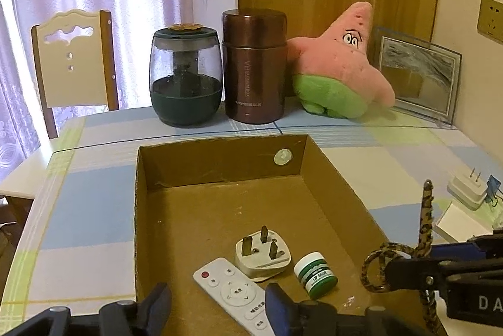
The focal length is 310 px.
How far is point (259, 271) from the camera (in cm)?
27.2
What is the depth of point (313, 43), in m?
0.473
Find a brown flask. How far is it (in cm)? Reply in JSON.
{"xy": [255, 67], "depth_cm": 45.0}
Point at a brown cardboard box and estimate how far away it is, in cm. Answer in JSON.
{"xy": [162, 183], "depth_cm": 37.1}
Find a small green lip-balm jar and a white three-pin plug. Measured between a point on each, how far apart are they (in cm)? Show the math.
Small green lip-balm jar: pixel (316, 276), depth ≈ 25.4 cm
White three-pin plug: pixel (263, 260), depth ≈ 27.6 cm
Gap across the image ≈ 4.6 cm
Depth gap = 27.6 - 25.4 = 2.2 cm
Distance = sqrt(gap across the image^2 + depth gap^2) = sqrt(4.6^2 + 2.2^2) = 5.1 cm
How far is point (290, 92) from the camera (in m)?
0.553
